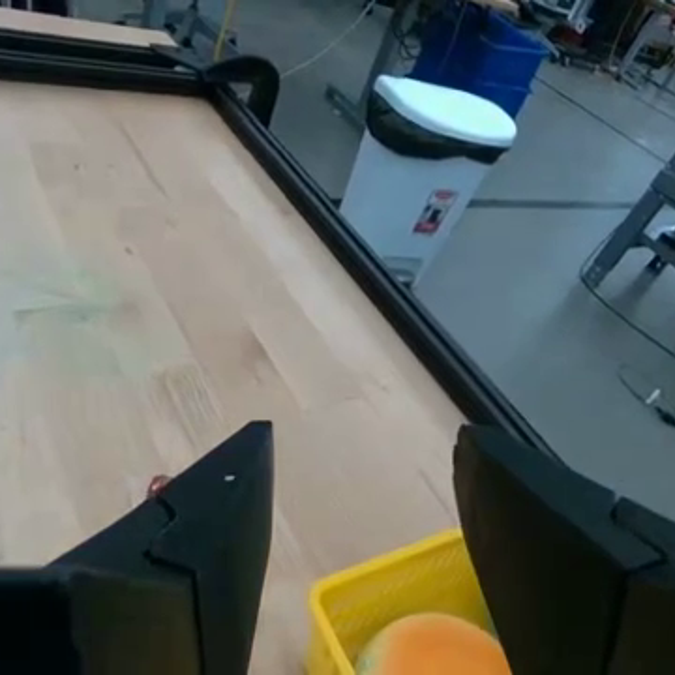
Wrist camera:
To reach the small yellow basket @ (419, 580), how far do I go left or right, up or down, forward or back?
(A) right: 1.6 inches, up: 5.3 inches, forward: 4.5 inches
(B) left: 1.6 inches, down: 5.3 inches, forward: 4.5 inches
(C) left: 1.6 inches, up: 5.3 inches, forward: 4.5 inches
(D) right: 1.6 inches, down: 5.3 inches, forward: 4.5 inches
D
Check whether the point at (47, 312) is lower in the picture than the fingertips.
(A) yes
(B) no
B
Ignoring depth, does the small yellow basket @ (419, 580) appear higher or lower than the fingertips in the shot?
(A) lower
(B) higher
A
